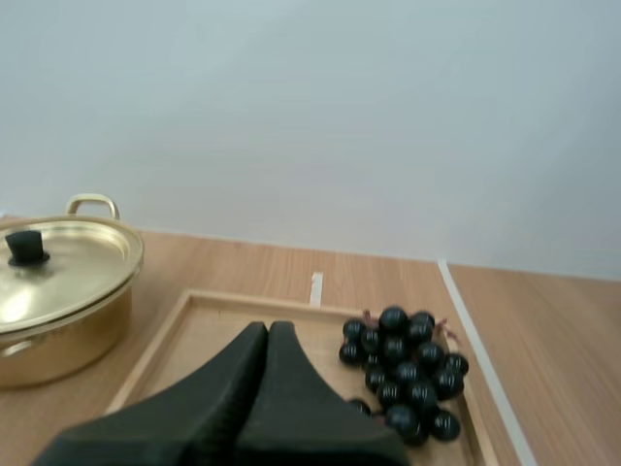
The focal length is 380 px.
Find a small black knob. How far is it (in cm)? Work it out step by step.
Pixel: (24, 243)
Edges: (24, 231), (30, 266)
Size in the image = √((30 − 24)² + (266 − 231)²) = 36 px
Physical size ≈ 2.8 cm
Distance from the camera = focal length × physical size ÷ size in the image = 380 × 2.8 ÷ 36 = 29.6 cm
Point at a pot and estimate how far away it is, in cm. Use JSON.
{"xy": [70, 267], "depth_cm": 30.5}
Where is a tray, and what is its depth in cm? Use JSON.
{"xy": [206, 319], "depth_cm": 36.0}
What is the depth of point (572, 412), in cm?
31.0
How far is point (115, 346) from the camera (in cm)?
33.3
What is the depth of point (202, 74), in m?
0.416
